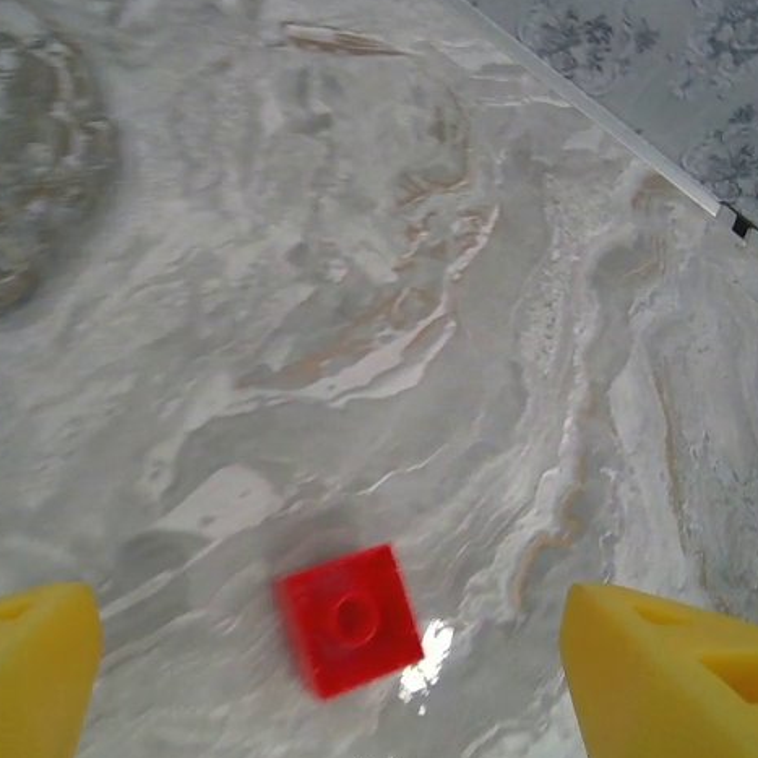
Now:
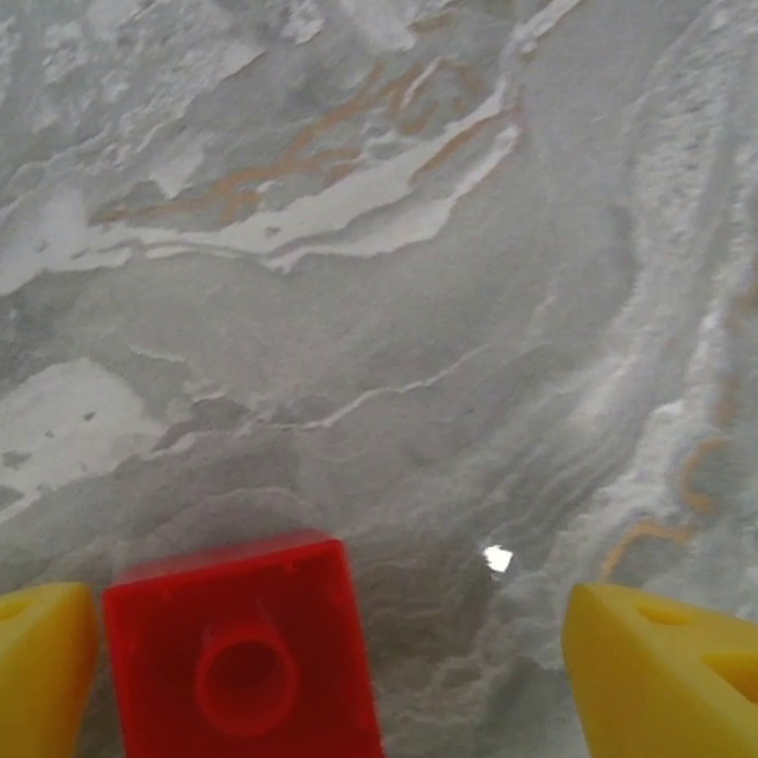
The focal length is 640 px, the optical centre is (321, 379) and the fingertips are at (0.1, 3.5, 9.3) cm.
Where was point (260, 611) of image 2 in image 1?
[357, 583]
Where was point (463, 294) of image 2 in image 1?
[434, 415]
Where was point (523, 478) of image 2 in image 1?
[476, 515]
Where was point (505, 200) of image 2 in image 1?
[453, 362]
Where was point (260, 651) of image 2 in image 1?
[357, 606]
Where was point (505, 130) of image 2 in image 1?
[448, 323]
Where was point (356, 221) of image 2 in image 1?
[375, 379]
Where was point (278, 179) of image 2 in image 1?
[331, 358]
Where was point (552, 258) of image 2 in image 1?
[481, 392]
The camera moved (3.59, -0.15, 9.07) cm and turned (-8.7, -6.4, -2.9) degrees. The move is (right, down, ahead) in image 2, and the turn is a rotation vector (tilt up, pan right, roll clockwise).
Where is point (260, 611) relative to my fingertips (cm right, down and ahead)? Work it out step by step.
Same point in image 1: (357, 583)
Lens distortion: small
Without the rotation = (357, 583) rotated by (8.7, 6.4, 2.9) degrees = (419, 485)
Parallax in x = 419 - 260 = 159 px
Pixels from centre = 419 - 321 = 98 px
Depth = (focal length * move right - pixels from centre * move ahead) / parallax = (640 * 3.59 - 98 * 9.07) / 159 = (2297.6 - 888.86) / 159 = 1408.74 / 159 = 8.9 cm
Right of the camera = (x - centre x) * depth / focal length = (260 - 321) * 8.9 / 640 = -0.8 cm
Down from the camera = (y - centre y) * depth / focal length = (611 - 379) * 8.9 / 640 = 3.2 cm
Offset = (right, down, depth) - fingertips = (-0.8, 3.2, 8.9) - (0.1, 3.5, 9.3) = (-0.9, -0.3, -0.4) cm
Would the fingertips close on that exact spot? yes
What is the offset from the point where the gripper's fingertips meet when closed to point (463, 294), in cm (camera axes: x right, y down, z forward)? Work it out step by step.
Same point in image 1: (434, 415)
Lens distortion: small
Without the rotation = (434, 415) rotated by (8.7, 6.4, 2.9) degrees = (510, 325)
Parallax in x = 510 - 463 = 47 px
Pixels from centre = 510 - 321 = 189 px
Depth = (focal length * move right - pixels from centre * move ahead) / parallax = (640 * 3.59 - 189 * 9.07) / 47 = (2297.6 - 1714.23) / 47 = 583.37 / 47 = 12.4 cm
Right of the camera = (x - centre x) * depth / focal length = (463 - 321) * 12.4 / 640 = 2.8 cm
Down from the camera = (y - centre y) * depth / focal length = (294 - 379) * 12.4 / 640 = -1.6 cm
Offset = (right, down, depth) - fingertips = (2.8, -1.6, 12.4) - (0.1, 3.5, 9.3) = (2.7, -5.1, 3.1) cm
Would the fingertips close on that exact spot? no
